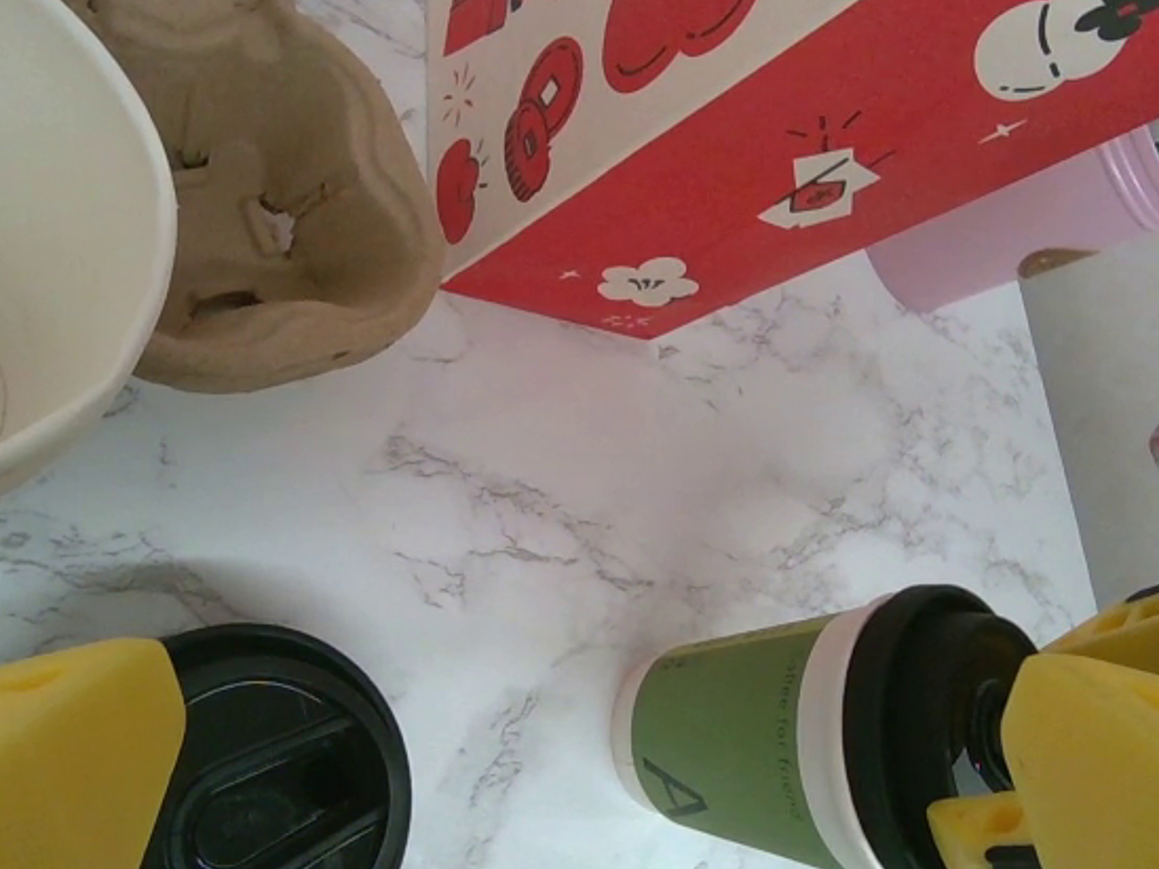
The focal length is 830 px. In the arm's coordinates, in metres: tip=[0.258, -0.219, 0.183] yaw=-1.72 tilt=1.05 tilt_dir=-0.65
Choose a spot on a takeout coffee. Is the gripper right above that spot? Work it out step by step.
Takeout coffee: pixel (727, 741)
Spot straight below the gripper: (242, 703)
Offset right in the image ≈ 0.141 m
Offset up in the image ≈ -0.006 m
Image right, in the arm's axes = (cos(yaw), sin(yaw)) = (cos(-1.72), sin(-1.72)) = (-0.149, -0.989)
Image up, in the arm's axes = (-sin(yaw), cos(yaw)) = (0.989, -0.149)
Move = offset right × image right + offset up × image up = 0.141 × (-0.149, -0.989) + (-0.006) × (0.989, -0.149) = (-0.027, -0.139) m
Target = tip + move = (0.258, -0.219) + (-0.027, -0.139) = (0.231, -0.358) m
Length of the move = √((-0.027)² + (-0.139)²) = 0.142 m
Lined up (within 0.02 m)? 0.142 ≥ 0.02, so no
